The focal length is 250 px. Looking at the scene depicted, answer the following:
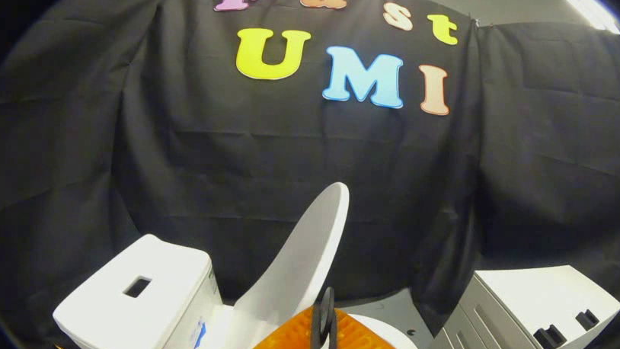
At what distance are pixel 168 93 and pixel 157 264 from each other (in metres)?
0.875

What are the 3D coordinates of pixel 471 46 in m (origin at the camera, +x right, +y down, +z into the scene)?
(0.907, -0.921, 1.055)

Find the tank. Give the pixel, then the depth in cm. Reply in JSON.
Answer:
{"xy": [139, 305], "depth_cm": 24.7}

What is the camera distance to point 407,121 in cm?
105.2

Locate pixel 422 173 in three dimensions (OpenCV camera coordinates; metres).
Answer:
(0.519, -0.017, 1.081)

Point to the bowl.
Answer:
(394, 339)

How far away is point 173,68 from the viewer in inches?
35.58

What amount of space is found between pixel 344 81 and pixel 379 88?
159 mm

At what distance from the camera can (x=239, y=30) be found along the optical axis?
94.8 centimetres

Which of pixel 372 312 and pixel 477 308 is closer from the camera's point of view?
pixel 477 308

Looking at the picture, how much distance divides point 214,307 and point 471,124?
1.350m

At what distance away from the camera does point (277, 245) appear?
3.380ft

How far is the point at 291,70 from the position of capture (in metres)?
0.988

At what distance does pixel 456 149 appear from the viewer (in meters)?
1.100

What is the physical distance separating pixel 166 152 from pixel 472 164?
141.0 centimetres

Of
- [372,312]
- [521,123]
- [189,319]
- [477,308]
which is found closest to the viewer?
[189,319]

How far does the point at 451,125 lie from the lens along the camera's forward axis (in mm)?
1089

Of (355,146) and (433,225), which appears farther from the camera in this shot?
(433,225)

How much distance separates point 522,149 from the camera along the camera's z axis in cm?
79.4
